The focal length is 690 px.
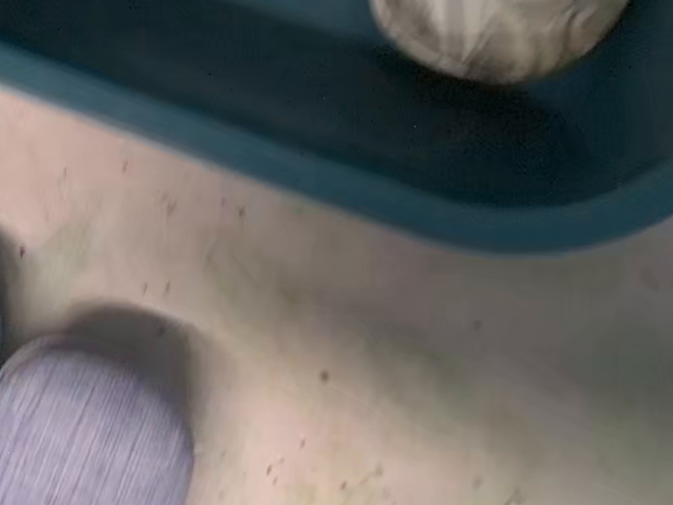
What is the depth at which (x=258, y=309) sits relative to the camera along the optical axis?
0.689 feet

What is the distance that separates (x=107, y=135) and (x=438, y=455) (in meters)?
0.130

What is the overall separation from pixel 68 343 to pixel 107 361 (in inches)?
0.52

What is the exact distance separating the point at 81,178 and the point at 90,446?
3.03 inches

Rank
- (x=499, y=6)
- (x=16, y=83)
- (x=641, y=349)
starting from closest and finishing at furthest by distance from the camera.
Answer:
(x=16, y=83) < (x=499, y=6) < (x=641, y=349)

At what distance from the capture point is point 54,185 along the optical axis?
0.657 feet

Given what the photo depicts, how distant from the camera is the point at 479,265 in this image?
0.220 meters

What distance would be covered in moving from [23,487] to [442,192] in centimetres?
12.3

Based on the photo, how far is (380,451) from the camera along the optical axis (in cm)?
21.5

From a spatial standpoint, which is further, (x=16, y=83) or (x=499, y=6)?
(x=499, y=6)

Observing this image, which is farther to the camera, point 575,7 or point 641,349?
point 641,349

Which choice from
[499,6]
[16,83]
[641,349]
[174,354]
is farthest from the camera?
[641,349]

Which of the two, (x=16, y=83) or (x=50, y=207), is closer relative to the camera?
(x=16, y=83)

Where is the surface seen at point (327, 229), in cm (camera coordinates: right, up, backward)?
(-0.5, 0.7, -21.3)

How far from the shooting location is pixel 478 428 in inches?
8.64

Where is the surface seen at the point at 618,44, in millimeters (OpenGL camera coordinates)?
(66, 50, -206)

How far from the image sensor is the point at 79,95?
0.432 ft

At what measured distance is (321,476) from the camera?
0.696ft

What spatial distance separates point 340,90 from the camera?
211mm

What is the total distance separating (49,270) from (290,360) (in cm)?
7.7

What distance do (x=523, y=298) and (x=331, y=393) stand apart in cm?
5.8

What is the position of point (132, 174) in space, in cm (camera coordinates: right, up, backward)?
(-6.2, 2.2, -20.4)

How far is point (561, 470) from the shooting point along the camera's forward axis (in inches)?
8.78
